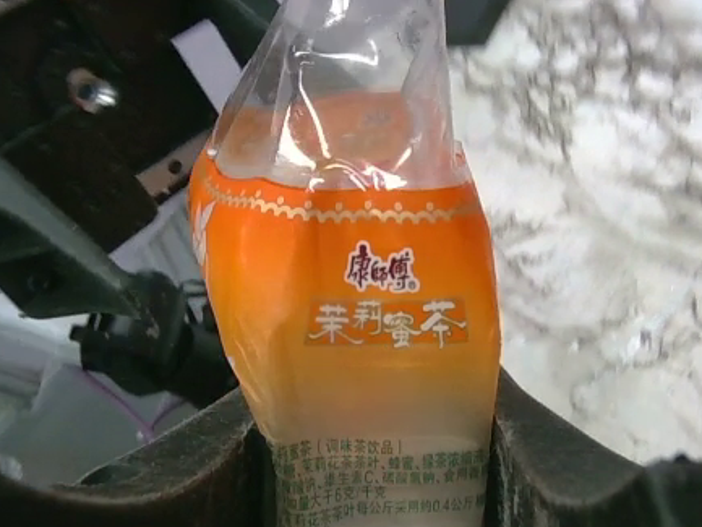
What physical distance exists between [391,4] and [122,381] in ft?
1.614

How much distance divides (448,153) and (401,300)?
0.078 feet

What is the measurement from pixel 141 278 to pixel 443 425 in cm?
48.3

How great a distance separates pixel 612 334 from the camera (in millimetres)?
392

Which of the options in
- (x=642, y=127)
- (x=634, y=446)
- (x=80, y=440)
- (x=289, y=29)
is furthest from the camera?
(x=80, y=440)

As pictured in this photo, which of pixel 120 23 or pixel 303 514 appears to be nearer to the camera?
pixel 303 514

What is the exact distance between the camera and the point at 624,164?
17.54 inches

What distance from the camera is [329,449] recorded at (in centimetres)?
8.8

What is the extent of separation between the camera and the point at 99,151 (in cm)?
24.0

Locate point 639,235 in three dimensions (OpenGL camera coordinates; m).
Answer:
(0.195, 0.019, -0.412)

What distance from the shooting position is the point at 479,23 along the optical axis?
0.600 m

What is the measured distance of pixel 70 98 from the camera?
24.0cm

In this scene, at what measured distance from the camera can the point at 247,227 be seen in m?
0.090

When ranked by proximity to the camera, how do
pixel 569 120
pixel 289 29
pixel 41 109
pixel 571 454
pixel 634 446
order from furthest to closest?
pixel 569 120 → pixel 634 446 → pixel 41 109 → pixel 289 29 → pixel 571 454

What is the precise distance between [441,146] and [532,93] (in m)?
0.485

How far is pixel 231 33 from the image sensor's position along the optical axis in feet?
0.784

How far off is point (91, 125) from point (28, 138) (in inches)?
0.83

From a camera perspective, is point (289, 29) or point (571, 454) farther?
point (289, 29)

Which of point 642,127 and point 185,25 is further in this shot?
point 642,127

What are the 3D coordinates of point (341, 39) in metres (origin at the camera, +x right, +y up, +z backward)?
(-0.001, 0.033, -0.095)

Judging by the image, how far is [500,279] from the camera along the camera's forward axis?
46.9cm

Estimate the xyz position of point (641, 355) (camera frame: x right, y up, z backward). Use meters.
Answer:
(0.178, -0.057, -0.374)

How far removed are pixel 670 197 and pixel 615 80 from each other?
0.416 feet
